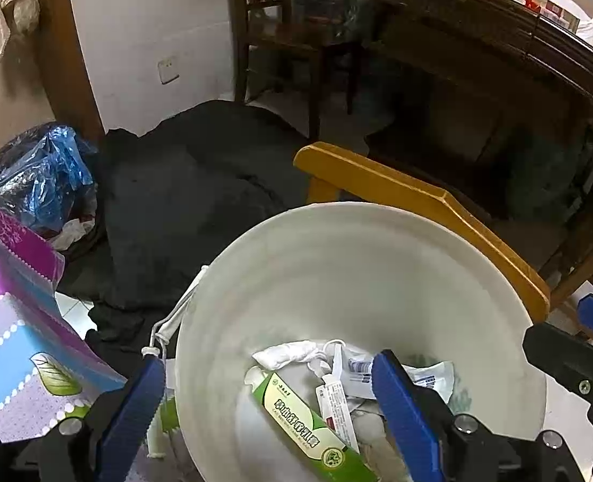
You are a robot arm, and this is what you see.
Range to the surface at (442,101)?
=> approx. 34.3in
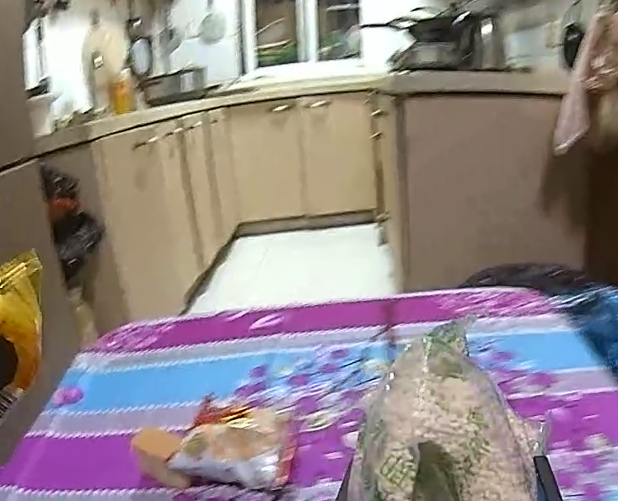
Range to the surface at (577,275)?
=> approx. 46.9in
